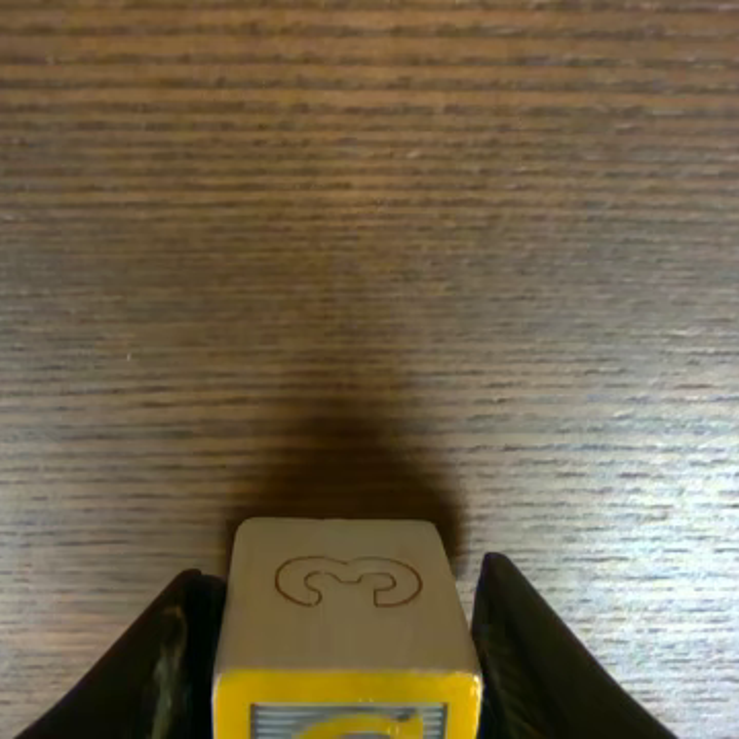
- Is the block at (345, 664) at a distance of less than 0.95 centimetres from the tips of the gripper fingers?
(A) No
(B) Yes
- A
